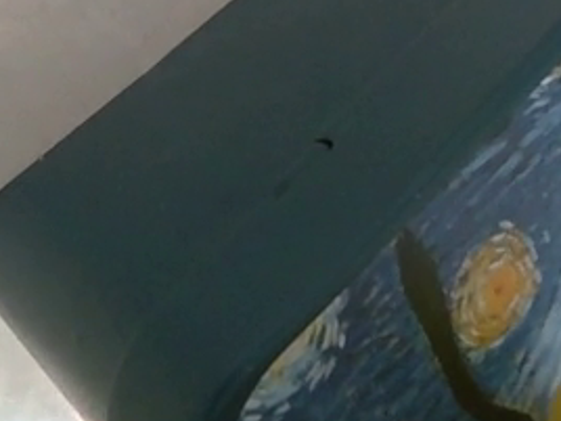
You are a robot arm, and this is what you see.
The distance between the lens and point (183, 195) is 99 millimeters.
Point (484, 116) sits 83 millimeters from the camera.
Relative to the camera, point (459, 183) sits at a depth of 82 millimeters.
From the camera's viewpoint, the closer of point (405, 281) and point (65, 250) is point (405, 281).
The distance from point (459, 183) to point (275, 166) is 21 millimeters.
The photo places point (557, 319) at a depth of 96 millimeters.
